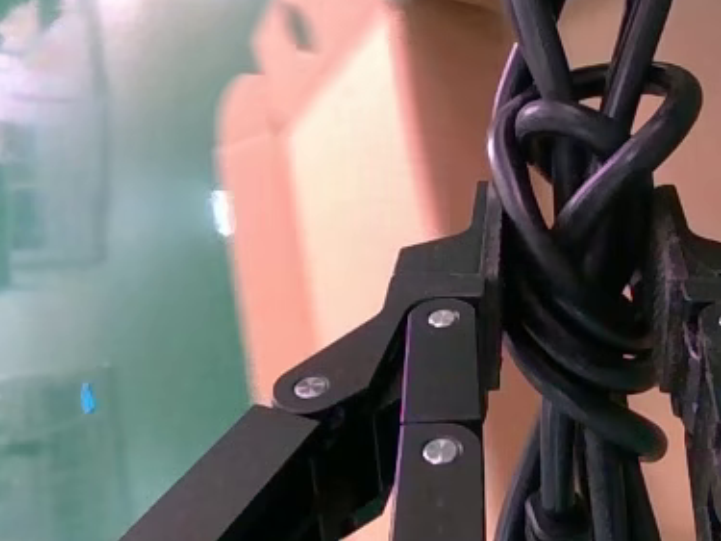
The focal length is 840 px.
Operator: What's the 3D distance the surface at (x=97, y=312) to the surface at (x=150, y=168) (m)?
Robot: around 0.138 m
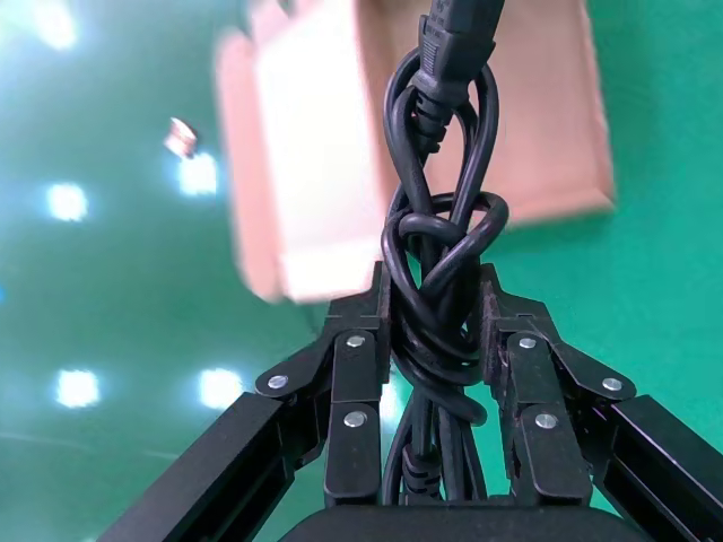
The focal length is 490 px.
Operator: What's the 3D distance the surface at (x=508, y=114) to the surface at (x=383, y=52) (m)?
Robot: around 0.128 m
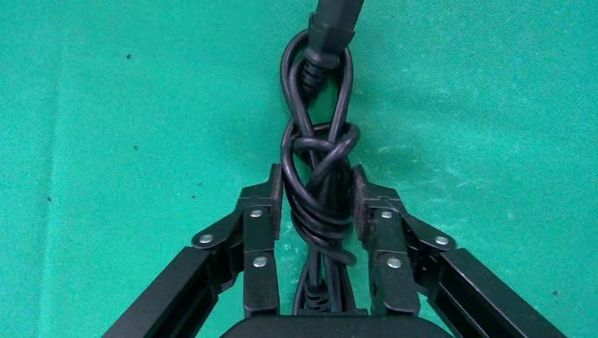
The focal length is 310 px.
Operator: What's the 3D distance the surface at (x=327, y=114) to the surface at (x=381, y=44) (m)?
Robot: around 0.051 m
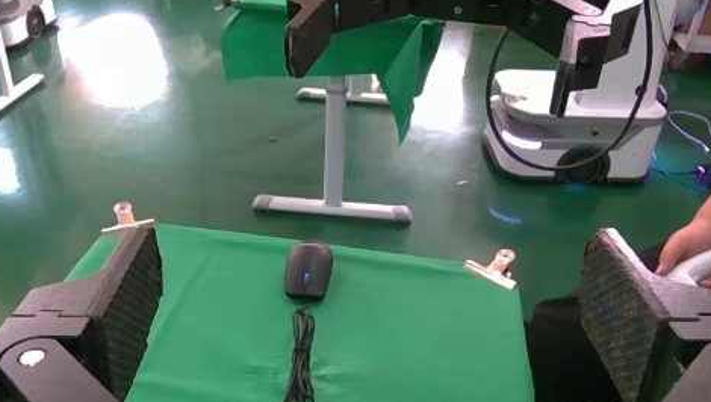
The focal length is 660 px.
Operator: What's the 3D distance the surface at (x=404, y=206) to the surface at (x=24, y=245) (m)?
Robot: around 1.241 m
